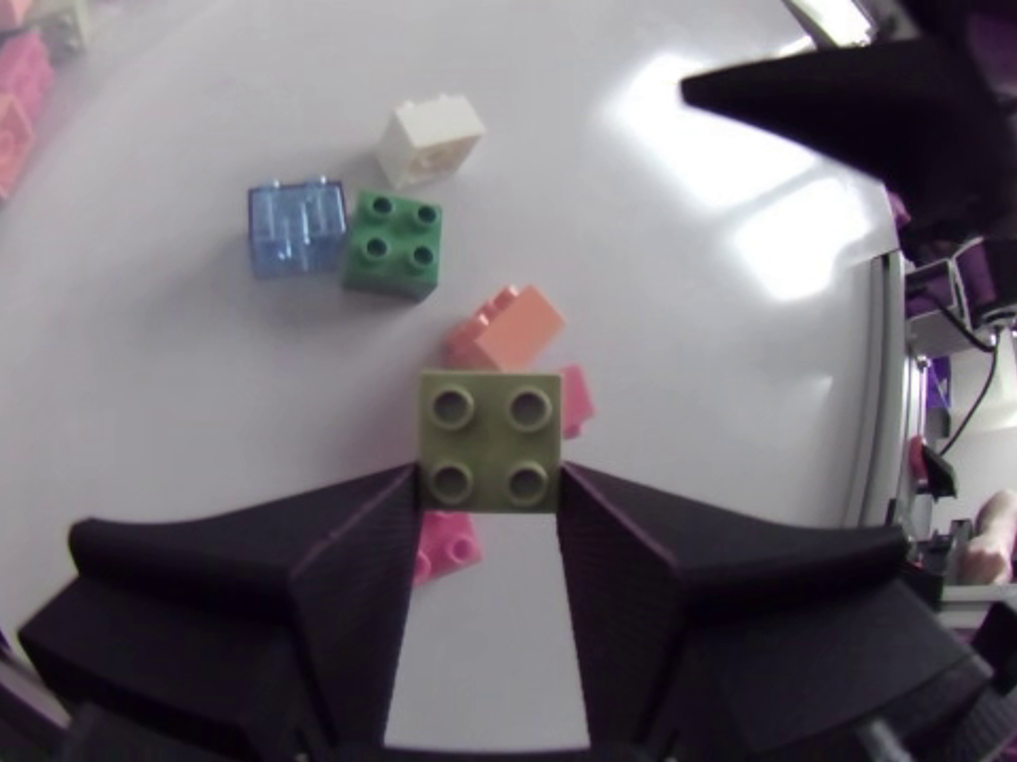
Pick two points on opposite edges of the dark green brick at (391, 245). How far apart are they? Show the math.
Actual span ≈ 3.2 cm
Edge pixels: (346, 237), (438, 254)
Apparent span = √((438 - 346)² + (254 - 237)²) = 94 px
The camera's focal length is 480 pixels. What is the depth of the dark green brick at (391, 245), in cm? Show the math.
Depth = focal length × actual span / apparent span = 480 × 3.2 / 94 = 16.3 cm
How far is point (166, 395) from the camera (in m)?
0.135
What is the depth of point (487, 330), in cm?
15.3
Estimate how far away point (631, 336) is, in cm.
21.7
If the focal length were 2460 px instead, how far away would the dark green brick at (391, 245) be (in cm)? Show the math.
Depth = focal length × actual span / apparent span = 2460 × 3.2 / 94 = 83.7 cm
